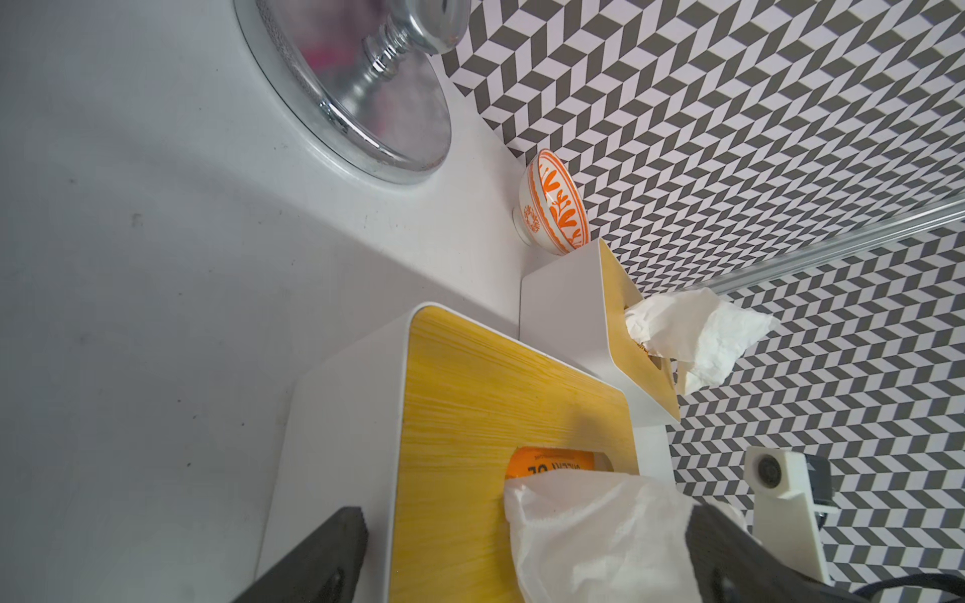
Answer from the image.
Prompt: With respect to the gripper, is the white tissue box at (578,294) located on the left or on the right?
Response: right

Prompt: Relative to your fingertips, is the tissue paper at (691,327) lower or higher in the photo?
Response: higher

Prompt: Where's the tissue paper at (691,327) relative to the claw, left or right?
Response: right

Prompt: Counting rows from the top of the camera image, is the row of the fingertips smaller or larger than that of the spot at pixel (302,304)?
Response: larger

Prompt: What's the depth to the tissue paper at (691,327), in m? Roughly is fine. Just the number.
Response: 0.32

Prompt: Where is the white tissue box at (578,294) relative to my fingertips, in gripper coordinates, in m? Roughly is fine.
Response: right: 0.06, down: 0.03, forward: 0.23

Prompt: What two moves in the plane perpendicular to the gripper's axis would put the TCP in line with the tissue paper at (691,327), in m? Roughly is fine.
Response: right: 0.17, down: 0.06

